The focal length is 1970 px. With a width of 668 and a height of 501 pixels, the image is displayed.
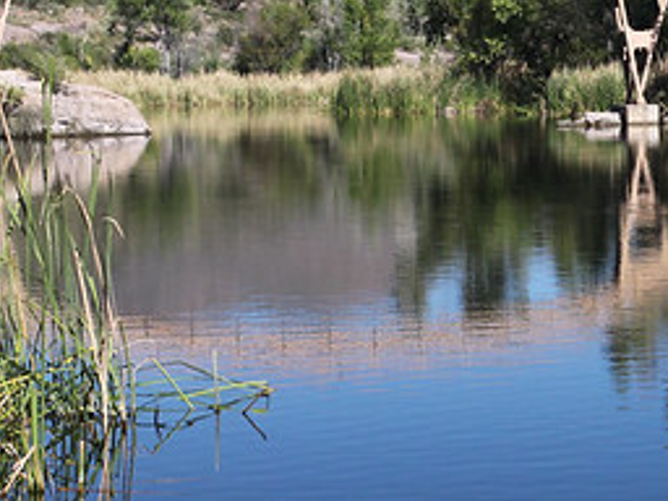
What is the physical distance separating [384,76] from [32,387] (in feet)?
168

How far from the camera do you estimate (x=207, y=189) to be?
2644cm

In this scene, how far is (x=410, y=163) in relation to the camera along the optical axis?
32359 millimetres

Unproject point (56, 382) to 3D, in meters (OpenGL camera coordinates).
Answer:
(-1.23, -0.58, -8.97)

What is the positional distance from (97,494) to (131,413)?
105 centimetres

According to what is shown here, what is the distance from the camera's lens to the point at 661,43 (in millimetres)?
48556

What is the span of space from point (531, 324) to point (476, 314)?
0.70m

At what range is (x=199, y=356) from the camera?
1160 centimetres

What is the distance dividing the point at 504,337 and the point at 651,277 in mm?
3231

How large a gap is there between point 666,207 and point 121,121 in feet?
79.7

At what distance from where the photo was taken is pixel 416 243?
18687mm

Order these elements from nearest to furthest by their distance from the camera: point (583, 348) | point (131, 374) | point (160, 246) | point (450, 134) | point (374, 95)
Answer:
1. point (131, 374)
2. point (583, 348)
3. point (160, 246)
4. point (450, 134)
5. point (374, 95)

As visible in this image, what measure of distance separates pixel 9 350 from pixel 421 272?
24.6 feet

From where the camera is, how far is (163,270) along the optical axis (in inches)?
643

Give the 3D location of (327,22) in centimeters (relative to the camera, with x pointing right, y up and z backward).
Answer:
(-22, 846, -7339)

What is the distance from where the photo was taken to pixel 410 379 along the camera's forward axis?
35.0 feet

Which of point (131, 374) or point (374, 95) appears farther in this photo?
point (374, 95)

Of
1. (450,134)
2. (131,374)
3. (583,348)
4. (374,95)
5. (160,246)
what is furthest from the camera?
(374,95)

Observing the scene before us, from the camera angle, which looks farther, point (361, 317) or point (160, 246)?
point (160, 246)

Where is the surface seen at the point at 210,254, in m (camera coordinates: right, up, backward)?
(-1.09, -0.03, -17.72)

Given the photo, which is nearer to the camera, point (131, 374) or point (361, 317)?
point (131, 374)

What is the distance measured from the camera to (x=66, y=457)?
28.3 ft

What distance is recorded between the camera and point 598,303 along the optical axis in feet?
44.8
